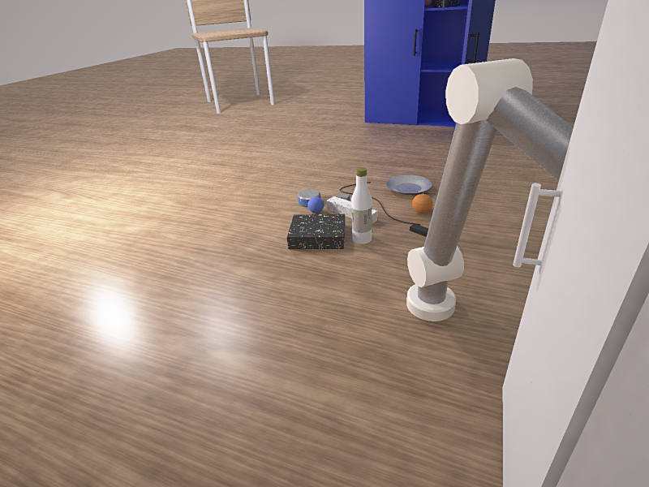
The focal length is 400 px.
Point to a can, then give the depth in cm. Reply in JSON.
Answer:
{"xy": [307, 196], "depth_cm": 145.9}

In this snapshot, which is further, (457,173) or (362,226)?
(362,226)

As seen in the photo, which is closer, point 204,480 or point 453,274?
point 204,480

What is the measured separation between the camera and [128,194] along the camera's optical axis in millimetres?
1651

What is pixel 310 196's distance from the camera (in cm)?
145.8

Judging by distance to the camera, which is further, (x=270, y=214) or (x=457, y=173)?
(x=270, y=214)

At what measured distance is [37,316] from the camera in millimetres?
1028

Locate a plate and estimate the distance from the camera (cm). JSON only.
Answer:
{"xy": [409, 184], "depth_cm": 156.5}

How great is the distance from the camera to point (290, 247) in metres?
1.225

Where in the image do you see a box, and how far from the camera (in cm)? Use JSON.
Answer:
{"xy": [316, 231], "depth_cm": 122.3}

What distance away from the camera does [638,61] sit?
0.320 m

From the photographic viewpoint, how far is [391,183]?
156.2 centimetres

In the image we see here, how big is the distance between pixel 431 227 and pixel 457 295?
27.0 cm

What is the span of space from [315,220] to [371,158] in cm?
67.7

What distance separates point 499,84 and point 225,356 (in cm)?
73.2

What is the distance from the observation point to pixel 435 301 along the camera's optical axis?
92.7 cm

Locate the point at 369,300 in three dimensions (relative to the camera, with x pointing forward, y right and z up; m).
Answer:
(1.008, 0.113, -0.143)

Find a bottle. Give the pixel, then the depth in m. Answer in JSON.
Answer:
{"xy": [361, 209], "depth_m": 1.169}

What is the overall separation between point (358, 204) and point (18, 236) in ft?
3.897

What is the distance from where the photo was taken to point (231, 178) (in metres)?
1.734

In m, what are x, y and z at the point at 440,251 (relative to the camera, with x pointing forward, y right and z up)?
(0.836, 0.242, -0.016)
